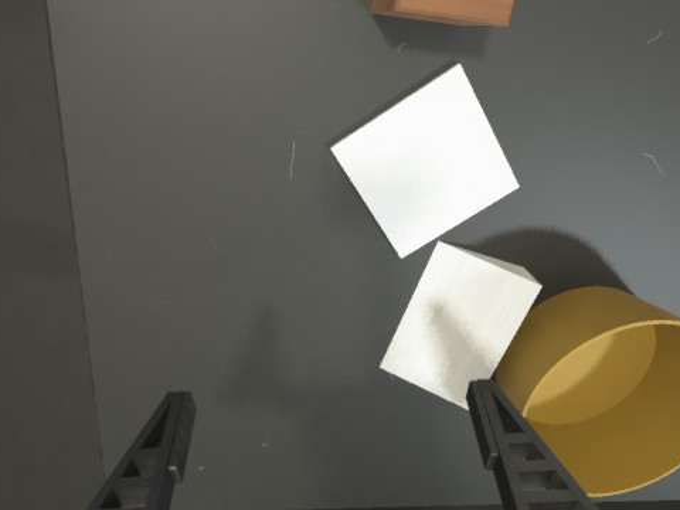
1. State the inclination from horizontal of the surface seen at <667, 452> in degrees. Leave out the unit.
81
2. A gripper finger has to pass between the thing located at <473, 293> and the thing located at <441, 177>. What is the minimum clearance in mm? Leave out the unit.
4
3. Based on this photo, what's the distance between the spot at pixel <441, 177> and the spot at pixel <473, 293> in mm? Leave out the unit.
66
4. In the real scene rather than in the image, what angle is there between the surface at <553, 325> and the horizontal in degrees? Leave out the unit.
81
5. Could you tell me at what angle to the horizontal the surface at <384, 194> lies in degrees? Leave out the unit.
0
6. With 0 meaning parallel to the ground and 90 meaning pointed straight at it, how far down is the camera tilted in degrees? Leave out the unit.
65
